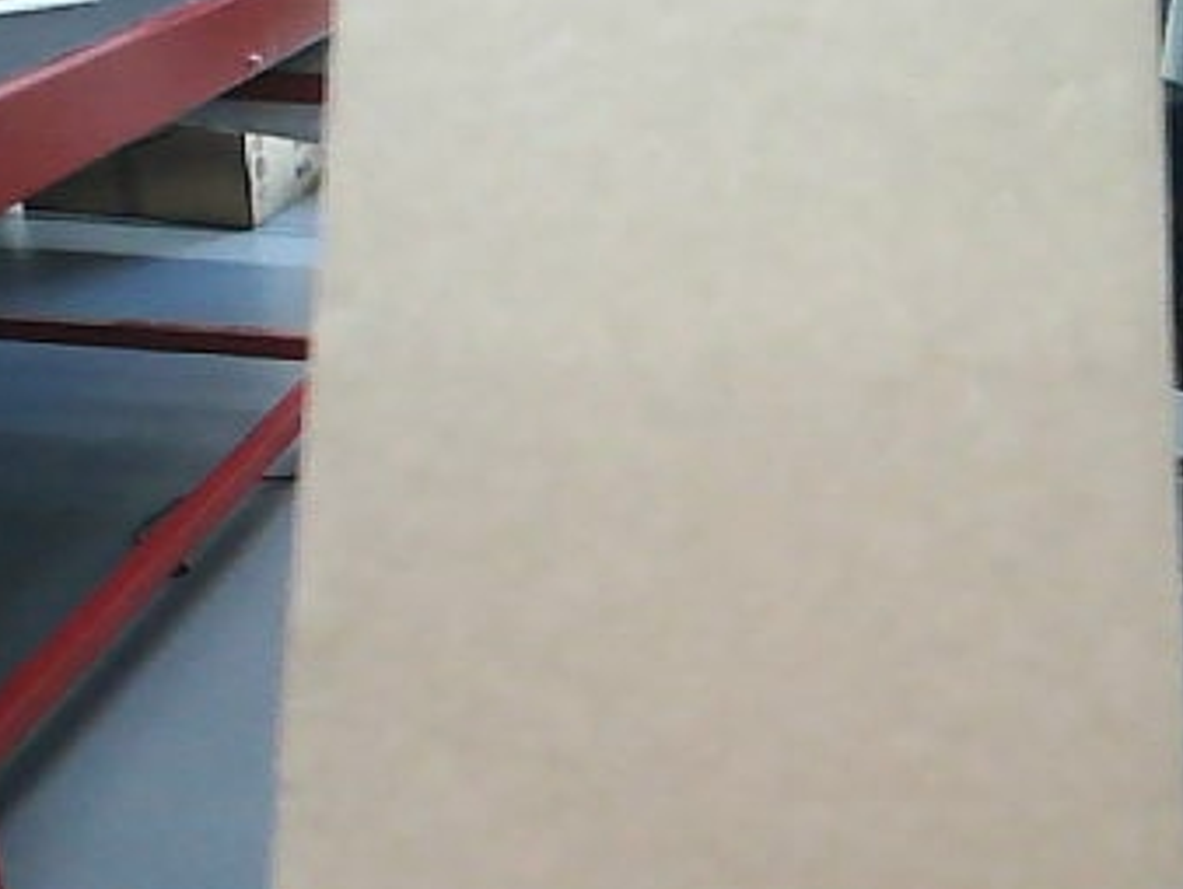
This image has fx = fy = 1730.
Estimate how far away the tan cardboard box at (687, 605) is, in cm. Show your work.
Physical size ≈ 4.3 cm
Edges: (292, 605), (1181, 605)
Size in pixels = 1181 - 292 = 889 px
Distance from the camera = focal length * physical size / size in pixels = 1730 * 4.3 / 889 = 8.4 cm
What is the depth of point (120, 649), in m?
2.283
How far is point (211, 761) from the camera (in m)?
2.057
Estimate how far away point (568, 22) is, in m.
0.089
